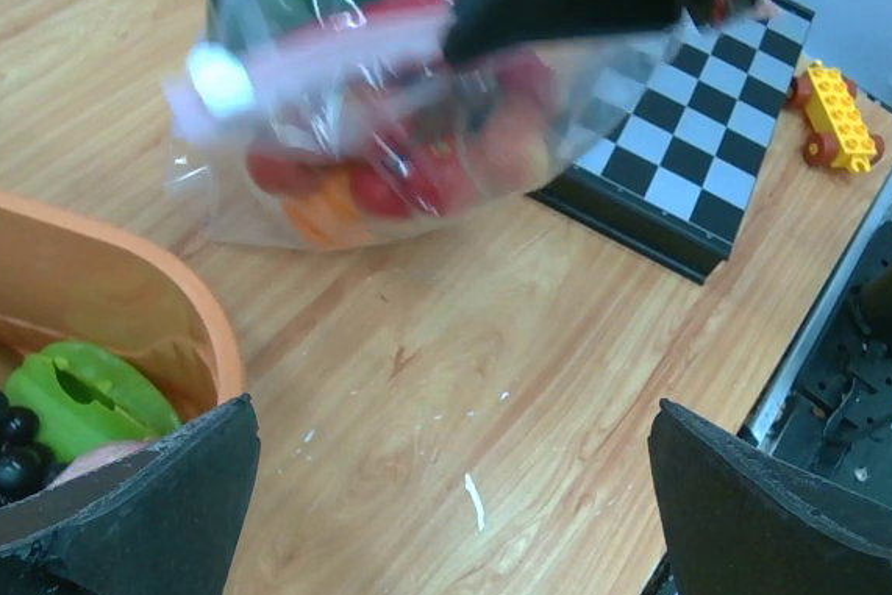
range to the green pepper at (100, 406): 0.322 meters
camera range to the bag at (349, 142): 0.258 meters
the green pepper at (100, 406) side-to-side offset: left: 0.172 meters
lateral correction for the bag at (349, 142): left
